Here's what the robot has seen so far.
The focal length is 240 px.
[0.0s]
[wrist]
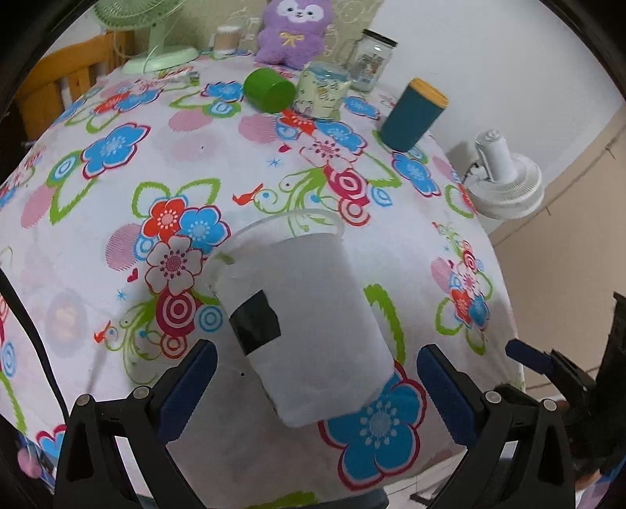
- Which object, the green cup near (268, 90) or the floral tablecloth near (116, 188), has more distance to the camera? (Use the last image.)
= green cup
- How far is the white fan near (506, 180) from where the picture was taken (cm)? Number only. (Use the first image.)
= 50.4
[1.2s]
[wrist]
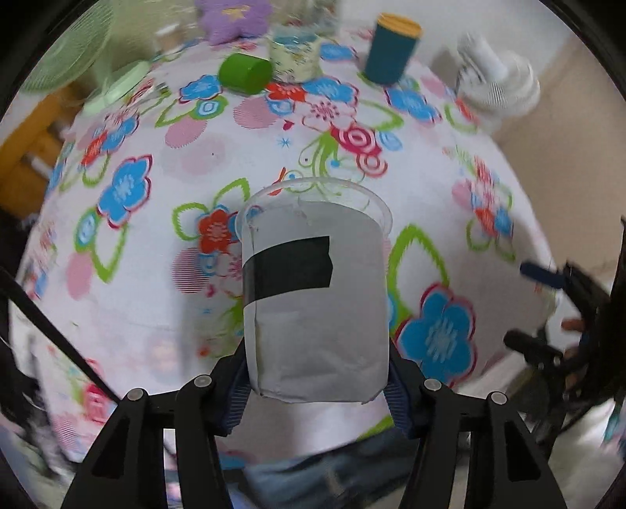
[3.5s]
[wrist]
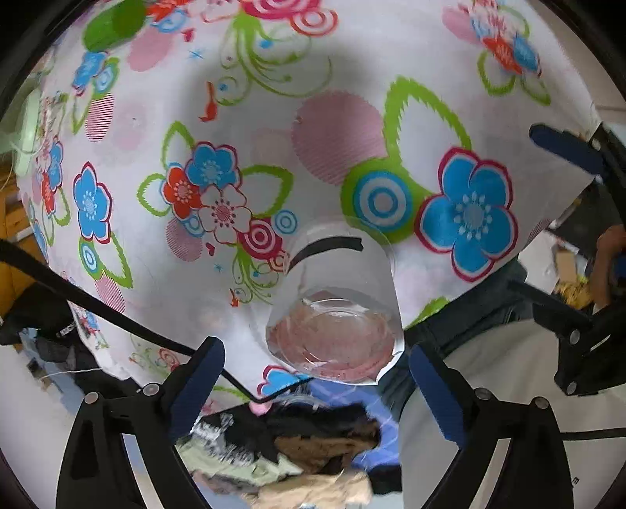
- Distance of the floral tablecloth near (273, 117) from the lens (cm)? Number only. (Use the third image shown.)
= 12.4
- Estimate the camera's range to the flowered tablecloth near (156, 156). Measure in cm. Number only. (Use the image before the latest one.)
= 20.0
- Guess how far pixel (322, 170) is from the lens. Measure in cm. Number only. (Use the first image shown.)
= 21.8
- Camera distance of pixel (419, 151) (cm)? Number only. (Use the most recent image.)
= 12.4
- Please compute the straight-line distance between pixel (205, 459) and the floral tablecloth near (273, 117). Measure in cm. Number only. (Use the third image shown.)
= 122.0
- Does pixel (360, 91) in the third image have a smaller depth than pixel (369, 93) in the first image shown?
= yes
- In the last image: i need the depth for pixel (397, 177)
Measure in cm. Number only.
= 13.3
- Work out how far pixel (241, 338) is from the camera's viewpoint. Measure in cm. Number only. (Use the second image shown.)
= 16.6
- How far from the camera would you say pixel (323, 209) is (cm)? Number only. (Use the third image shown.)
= 14.7
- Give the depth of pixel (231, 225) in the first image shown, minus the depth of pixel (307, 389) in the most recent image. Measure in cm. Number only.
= -52.4
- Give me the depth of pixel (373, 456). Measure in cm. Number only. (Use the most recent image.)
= 85.6
